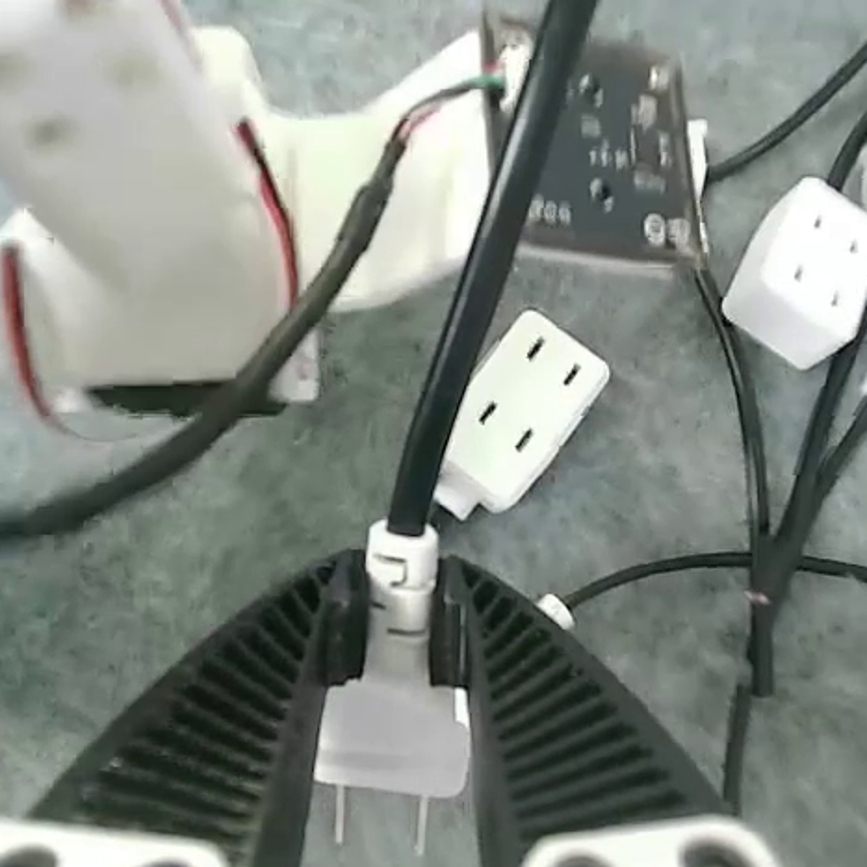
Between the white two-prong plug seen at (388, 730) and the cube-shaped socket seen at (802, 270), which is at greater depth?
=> the cube-shaped socket
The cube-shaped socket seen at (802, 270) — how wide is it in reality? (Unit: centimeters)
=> 3.5 cm
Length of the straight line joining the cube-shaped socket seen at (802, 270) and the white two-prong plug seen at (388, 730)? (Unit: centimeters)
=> 16.8 cm
